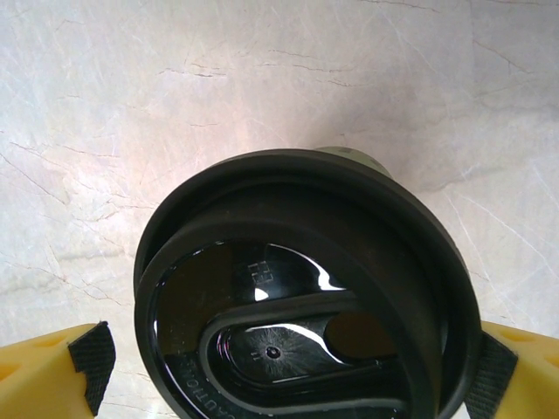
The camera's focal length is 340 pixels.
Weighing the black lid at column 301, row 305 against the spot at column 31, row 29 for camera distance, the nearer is the black lid at column 301, row 305.
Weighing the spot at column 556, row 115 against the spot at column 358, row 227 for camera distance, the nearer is the spot at column 358, row 227.
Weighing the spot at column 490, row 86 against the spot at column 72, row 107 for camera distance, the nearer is the spot at column 490, row 86.
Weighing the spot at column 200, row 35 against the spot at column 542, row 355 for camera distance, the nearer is the spot at column 542, row 355.
